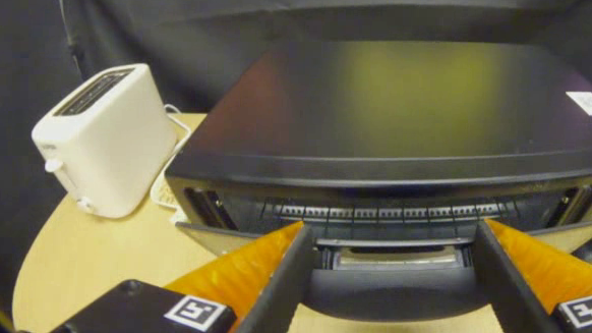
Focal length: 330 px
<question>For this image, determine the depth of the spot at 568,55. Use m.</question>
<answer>0.457 metres</answer>
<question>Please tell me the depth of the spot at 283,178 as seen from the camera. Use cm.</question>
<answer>16.8 centimetres</answer>
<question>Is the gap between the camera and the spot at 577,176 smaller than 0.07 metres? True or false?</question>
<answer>False</answer>
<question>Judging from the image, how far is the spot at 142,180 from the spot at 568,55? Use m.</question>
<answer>0.823 metres</answer>
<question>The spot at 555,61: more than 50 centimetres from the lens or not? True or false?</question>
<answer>False</answer>
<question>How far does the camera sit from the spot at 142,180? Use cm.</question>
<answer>44.1 centimetres</answer>
